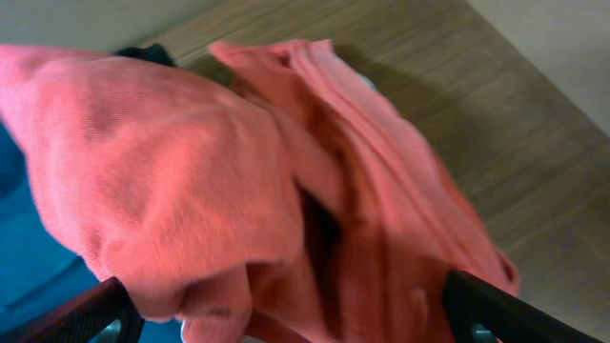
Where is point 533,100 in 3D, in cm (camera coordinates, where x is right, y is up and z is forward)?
(16.2, 4.9, 21.4)

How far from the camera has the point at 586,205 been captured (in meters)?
0.191

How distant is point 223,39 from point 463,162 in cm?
20.4

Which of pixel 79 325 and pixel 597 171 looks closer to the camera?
pixel 79 325

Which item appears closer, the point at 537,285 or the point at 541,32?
the point at 537,285

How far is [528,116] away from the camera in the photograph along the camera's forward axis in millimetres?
211

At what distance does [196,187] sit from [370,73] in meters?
0.178

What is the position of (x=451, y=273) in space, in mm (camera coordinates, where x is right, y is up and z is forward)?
(45, -31, 93)

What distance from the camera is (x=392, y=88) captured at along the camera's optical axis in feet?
0.738

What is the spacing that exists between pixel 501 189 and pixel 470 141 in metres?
0.037

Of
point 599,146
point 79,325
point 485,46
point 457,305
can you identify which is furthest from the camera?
point 485,46

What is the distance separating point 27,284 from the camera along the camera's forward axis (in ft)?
0.669

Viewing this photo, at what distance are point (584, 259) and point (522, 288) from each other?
0.042 m

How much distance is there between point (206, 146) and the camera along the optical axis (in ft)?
0.316

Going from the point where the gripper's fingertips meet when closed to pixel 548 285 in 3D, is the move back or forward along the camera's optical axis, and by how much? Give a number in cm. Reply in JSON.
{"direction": "forward", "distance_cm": 8.5}

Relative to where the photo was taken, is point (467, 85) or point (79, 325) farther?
point (467, 85)

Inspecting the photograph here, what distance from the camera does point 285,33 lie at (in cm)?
24.6

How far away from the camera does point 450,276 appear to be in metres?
0.093

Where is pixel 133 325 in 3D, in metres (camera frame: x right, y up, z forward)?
(-0.048, -0.044, 0.087)

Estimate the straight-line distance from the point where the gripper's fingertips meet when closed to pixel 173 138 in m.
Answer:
0.061

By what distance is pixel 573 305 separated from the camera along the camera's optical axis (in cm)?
17.6

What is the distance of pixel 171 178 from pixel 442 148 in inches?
7.04

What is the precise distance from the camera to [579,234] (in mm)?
186

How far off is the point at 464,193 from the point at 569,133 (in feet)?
0.278

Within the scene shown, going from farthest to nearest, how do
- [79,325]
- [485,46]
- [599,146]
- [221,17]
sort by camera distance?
[221,17]
[485,46]
[599,146]
[79,325]

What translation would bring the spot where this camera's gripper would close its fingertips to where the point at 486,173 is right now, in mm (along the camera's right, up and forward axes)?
(121, 33, 107)

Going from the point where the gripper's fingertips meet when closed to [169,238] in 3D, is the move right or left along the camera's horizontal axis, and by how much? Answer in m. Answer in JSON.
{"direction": "left", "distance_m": 0.036}
